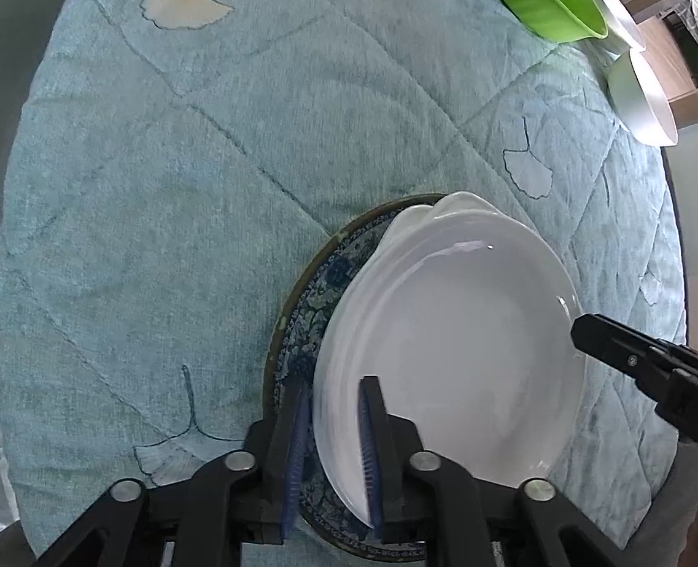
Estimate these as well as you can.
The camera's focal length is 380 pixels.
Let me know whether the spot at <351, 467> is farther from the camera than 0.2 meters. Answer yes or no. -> no
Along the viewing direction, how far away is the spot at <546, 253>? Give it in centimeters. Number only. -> 15.7
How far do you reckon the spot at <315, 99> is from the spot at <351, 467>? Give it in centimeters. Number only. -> 15.8
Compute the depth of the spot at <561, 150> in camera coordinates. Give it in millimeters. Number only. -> 234
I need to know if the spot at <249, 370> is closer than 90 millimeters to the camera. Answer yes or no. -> no
